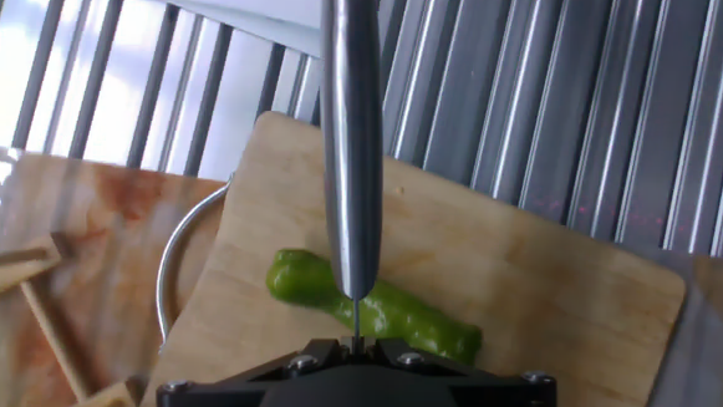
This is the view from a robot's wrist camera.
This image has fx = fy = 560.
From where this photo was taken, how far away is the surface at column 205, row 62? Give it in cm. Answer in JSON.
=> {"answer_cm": 40.9}
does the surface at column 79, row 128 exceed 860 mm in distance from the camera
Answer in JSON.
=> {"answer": false}
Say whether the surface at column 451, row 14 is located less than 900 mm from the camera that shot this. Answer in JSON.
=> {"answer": true}
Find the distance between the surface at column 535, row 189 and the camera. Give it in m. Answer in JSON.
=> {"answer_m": 0.423}
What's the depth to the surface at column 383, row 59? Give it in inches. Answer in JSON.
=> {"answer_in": 16.5}
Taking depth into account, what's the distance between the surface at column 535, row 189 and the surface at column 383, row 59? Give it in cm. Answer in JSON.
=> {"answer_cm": 15.1}
